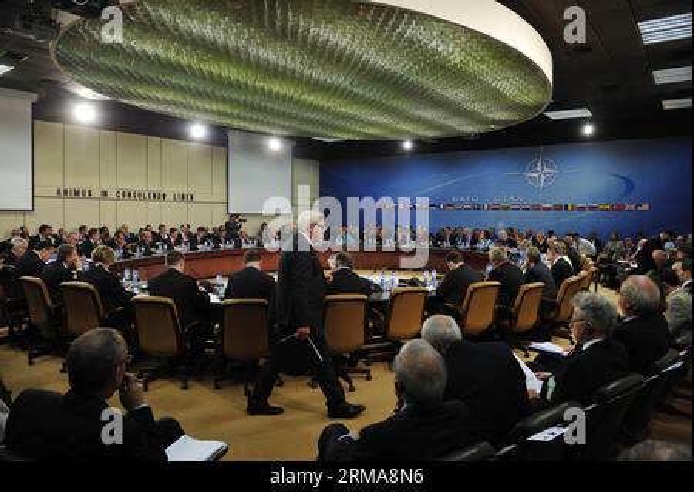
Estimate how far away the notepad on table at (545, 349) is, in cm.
304.1
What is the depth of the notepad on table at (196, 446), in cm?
189.4
